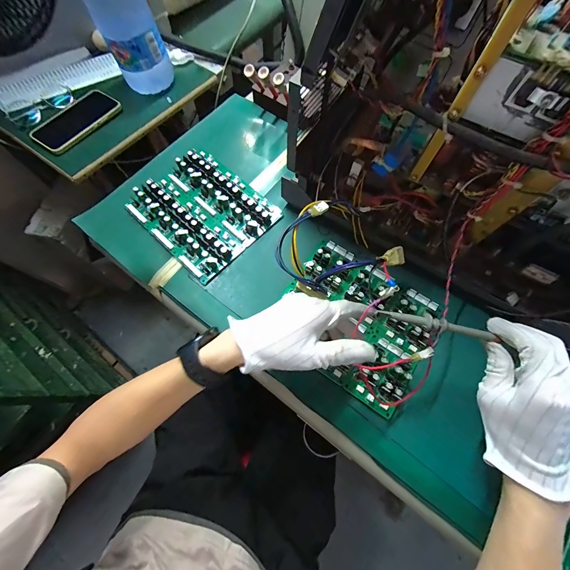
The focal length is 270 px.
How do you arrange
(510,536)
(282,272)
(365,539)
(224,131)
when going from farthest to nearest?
(365,539), (224,131), (282,272), (510,536)

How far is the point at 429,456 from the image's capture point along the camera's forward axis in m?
0.33

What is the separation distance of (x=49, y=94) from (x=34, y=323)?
565 millimetres

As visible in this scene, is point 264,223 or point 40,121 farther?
point 40,121

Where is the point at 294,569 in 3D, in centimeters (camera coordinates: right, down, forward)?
(1.5, 43.2, 41.8)

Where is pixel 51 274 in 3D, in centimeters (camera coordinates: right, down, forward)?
(-85.9, -3.9, 100.8)

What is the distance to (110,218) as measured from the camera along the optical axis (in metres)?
0.46

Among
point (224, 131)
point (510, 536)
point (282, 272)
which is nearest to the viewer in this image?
point (510, 536)

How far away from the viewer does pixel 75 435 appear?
30.4cm

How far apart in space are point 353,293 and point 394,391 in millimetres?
136

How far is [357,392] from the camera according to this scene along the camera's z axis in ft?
1.17

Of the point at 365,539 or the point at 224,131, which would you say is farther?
the point at 365,539

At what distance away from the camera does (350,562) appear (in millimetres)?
956

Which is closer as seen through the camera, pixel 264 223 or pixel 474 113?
pixel 474 113

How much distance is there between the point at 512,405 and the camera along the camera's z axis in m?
0.24

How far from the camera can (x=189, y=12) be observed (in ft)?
2.39

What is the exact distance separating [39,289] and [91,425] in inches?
40.42

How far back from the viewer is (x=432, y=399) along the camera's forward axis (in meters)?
0.36

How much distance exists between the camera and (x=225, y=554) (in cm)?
39.0

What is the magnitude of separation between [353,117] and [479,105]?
0.458 feet

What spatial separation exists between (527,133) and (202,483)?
0.64 m

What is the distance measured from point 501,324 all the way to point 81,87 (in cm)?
86.6

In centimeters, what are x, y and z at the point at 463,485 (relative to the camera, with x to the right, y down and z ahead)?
(19.9, 22.3, 30.6)
